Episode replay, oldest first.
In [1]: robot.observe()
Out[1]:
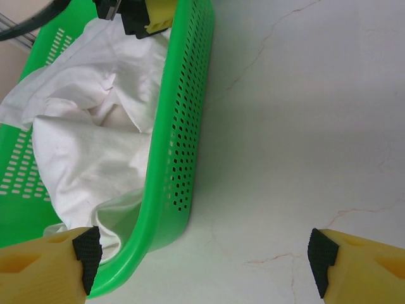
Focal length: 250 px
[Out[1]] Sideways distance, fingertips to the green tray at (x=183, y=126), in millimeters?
left by 17mm
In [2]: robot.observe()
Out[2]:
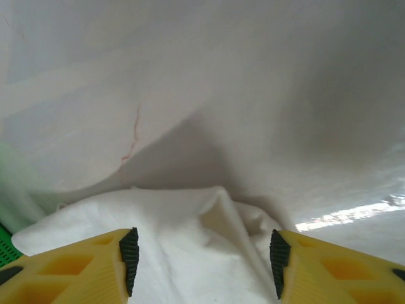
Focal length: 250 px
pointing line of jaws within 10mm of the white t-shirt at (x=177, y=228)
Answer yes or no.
no
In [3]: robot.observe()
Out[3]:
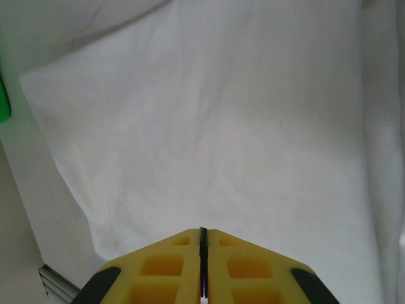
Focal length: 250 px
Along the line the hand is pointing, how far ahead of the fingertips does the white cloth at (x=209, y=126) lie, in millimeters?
103mm
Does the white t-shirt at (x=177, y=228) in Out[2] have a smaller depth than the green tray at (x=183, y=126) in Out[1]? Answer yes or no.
yes
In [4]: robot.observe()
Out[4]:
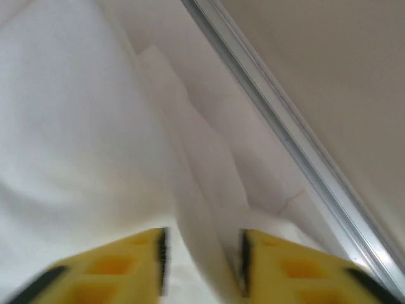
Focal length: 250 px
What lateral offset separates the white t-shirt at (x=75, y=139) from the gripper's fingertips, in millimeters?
left by 67mm
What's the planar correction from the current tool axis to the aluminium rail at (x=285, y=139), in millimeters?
right by 48mm, up by 12mm
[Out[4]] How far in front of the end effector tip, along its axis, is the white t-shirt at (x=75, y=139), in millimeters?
48mm
